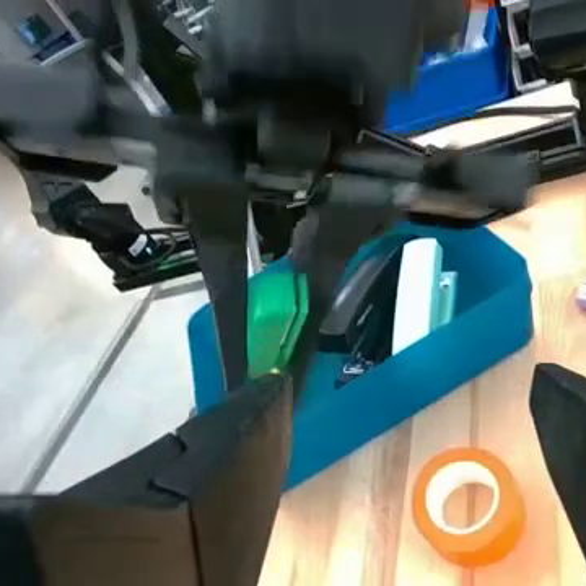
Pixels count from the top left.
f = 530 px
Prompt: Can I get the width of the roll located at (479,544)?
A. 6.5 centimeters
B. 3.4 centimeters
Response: A

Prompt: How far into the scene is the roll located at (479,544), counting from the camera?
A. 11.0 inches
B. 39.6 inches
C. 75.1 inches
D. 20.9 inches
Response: A

